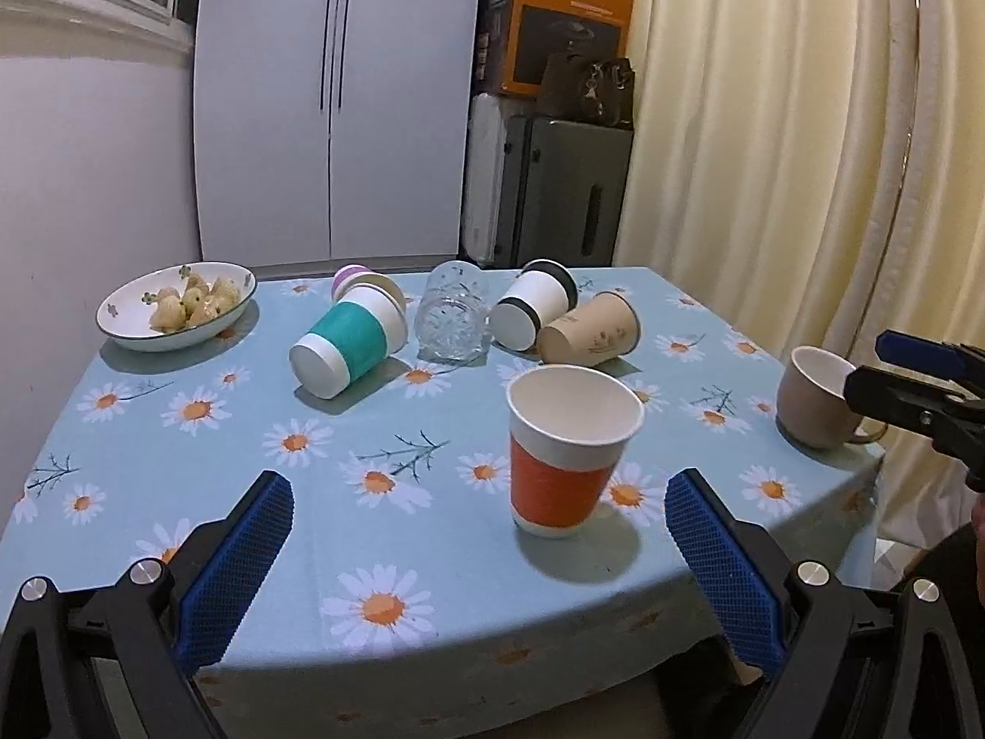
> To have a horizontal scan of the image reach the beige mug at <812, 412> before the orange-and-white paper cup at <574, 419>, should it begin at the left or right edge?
Right
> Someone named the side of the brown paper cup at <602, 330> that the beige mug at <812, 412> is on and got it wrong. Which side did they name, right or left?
Left
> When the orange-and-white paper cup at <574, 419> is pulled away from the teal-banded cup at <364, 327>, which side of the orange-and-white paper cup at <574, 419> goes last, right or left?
Left
